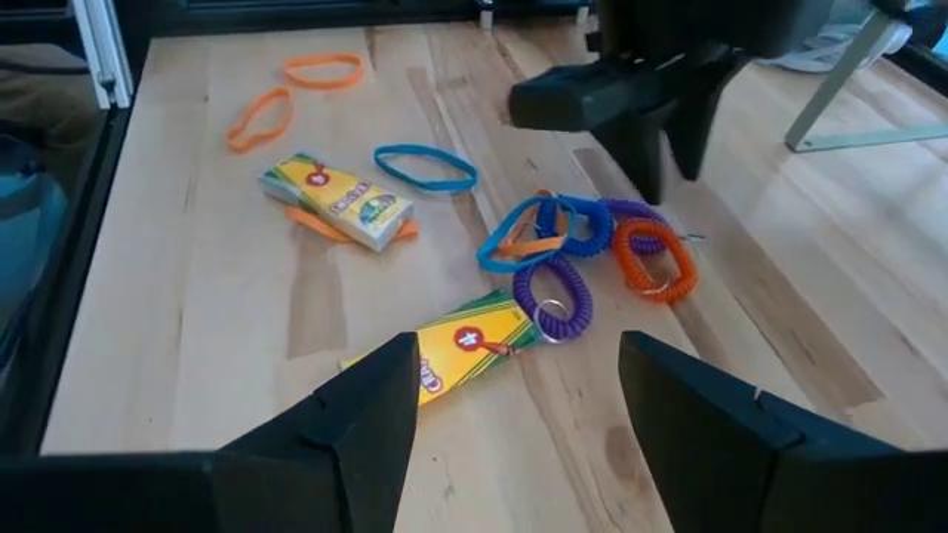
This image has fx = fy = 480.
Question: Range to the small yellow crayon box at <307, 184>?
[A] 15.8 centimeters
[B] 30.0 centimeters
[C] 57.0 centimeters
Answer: B

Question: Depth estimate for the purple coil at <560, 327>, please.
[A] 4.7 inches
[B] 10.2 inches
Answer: B

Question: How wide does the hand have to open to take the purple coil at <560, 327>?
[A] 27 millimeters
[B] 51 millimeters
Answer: B

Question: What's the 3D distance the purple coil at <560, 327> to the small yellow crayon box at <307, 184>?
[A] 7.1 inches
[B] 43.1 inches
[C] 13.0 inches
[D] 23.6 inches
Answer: A

